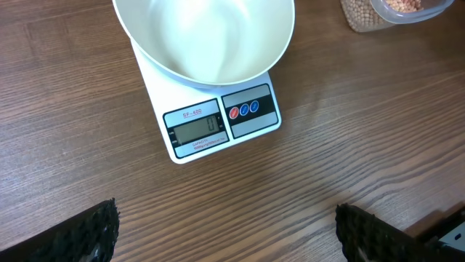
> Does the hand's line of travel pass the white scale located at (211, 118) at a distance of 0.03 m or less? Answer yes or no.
no
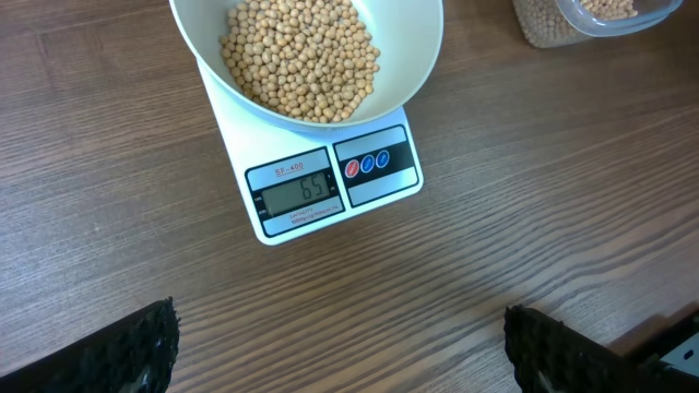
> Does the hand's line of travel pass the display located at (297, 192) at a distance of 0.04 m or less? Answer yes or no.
no
